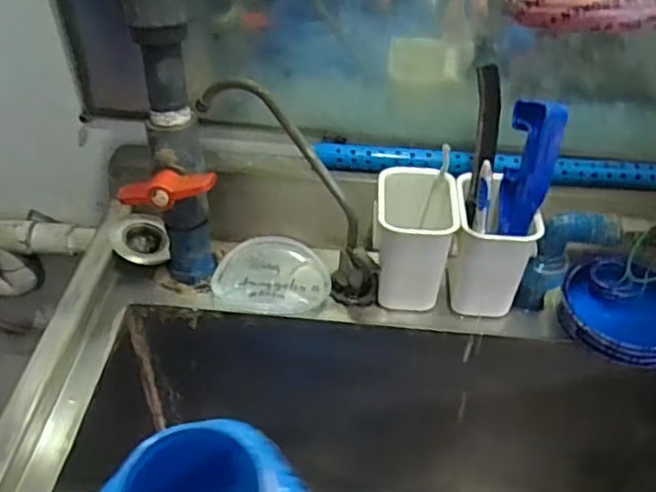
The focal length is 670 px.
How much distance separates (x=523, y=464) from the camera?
894 millimetres

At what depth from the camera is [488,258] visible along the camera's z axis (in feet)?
2.010

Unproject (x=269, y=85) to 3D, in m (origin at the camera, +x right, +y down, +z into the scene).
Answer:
(-0.059, -0.165, 0.688)

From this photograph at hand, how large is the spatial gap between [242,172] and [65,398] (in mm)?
282

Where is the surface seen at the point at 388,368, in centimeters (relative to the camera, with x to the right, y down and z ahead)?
(8.4, 16.9, 92.5)

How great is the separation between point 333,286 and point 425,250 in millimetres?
110

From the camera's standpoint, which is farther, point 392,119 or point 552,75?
point 392,119

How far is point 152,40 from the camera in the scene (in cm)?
55.2

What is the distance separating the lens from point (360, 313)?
666 millimetres

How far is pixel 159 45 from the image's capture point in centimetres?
55.8

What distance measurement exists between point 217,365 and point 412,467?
0.342 metres

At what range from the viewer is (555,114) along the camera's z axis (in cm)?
55.0

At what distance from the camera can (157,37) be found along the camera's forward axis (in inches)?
21.81

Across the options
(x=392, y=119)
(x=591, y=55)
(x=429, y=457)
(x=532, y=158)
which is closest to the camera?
(x=532, y=158)

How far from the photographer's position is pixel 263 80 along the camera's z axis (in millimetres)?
688

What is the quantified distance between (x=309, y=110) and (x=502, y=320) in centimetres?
29.1

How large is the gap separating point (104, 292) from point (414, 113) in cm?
37.1

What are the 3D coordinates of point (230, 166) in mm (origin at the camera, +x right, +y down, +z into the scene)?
(-103, -84, 713)

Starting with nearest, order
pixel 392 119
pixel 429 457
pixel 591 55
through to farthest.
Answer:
pixel 591 55, pixel 392 119, pixel 429 457

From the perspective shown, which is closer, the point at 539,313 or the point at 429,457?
the point at 539,313

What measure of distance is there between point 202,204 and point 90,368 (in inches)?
7.07

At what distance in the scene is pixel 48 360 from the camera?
568mm

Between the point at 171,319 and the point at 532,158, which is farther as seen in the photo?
the point at 171,319
